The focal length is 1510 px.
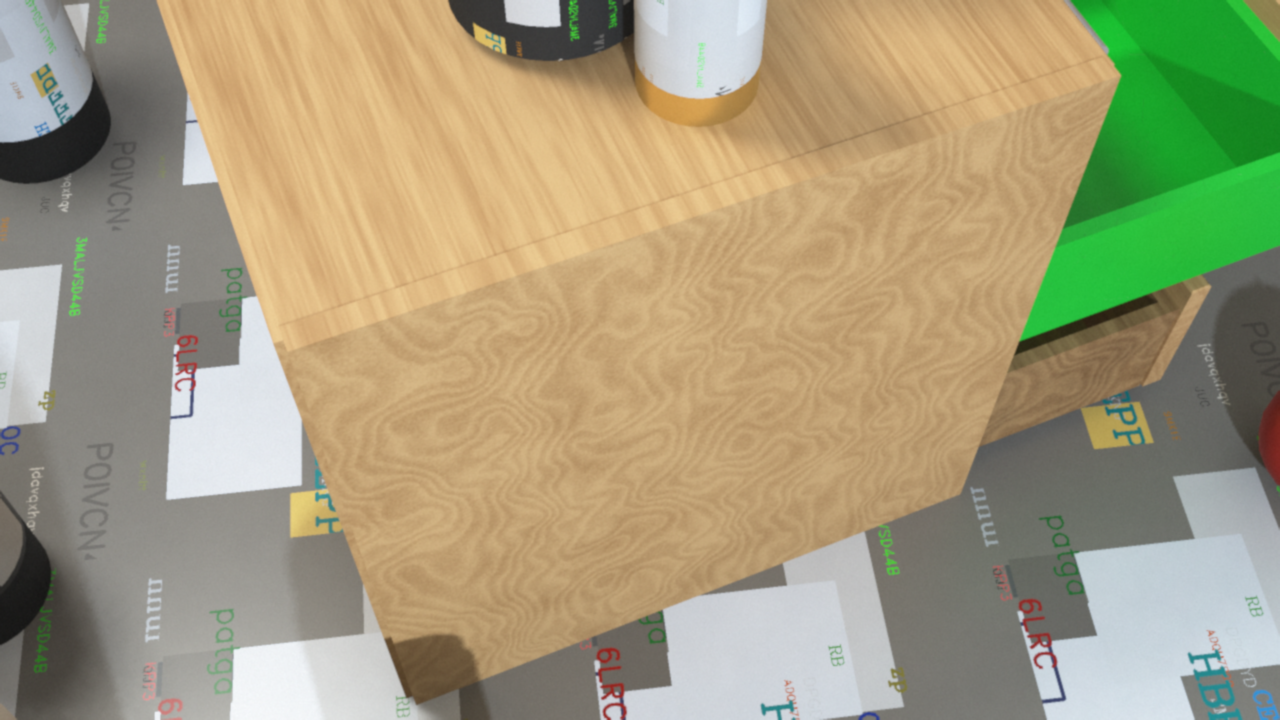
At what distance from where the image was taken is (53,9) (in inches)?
34.76

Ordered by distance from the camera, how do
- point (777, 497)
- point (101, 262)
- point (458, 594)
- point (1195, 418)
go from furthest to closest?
point (101, 262) → point (1195, 418) → point (777, 497) → point (458, 594)

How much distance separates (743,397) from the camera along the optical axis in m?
0.640

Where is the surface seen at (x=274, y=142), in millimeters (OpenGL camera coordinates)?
(-131, 78, -538)

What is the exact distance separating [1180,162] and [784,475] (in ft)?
0.936

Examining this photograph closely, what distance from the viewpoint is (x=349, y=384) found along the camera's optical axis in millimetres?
518

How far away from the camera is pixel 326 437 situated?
0.538 meters

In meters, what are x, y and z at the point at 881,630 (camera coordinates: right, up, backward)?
(0.127, -0.142, -0.790)

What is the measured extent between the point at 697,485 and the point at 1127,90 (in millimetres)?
349

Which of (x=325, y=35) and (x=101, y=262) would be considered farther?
(x=101, y=262)

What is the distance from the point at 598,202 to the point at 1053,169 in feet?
0.622

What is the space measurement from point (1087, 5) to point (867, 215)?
0.383 metres

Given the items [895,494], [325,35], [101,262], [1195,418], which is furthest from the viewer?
[101,262]

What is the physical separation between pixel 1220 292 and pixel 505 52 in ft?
1.768

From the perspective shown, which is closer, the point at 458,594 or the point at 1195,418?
the point at 458,594

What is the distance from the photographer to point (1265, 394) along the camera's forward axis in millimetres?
868

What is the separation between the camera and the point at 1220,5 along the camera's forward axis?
773mm

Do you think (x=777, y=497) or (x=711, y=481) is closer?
(x=711, y=481)

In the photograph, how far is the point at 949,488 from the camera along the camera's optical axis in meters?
0.820

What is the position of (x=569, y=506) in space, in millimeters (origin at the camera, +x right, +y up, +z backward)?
(-31, -64, -657)

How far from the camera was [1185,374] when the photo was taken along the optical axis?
0.876m

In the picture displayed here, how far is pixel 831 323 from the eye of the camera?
0.618 metres

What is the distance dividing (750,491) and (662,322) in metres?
0.178
